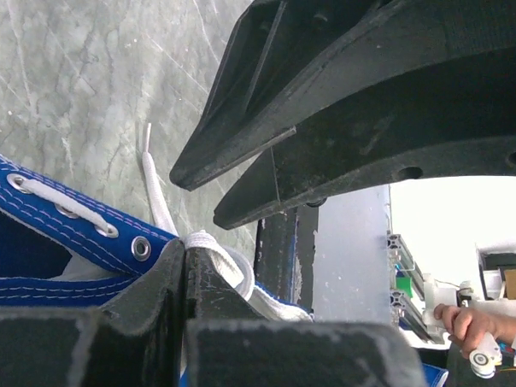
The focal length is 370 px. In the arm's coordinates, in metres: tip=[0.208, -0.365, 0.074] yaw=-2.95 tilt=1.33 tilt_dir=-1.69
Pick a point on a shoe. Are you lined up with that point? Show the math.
Shoe: at (14, 222)
Spot straight below the gripper: (88, 262)
Gap right in the picture ~ -0.061 m
Gap up in the picture ~ 0.003 m
Picture right, in the arm's axes = (cos(yaw), sin(yaw)) = (cos(-2.95), sin(-2.95)) = (-0.982, -0.190)
Picture up, in the arm's axes = (-sin(yaw), cos(yaw)) = (0.190, -0.982)
Move = gap right * picture right + gap up * picture up = -0.061 * (-0.982, -0.190) + 0.003 * (0.190, -0.982) = (0.060, 0.009) m
Goal = tip + move = (0.208, -0.365) + (0.060, 0.009) = (0.268, -0.356) m
Length of the move = sqrt(0.060**2 + 0.009**2) = 0.061 m
Lined up (within 0.02 m)? 0.061 >= 0.02, so no
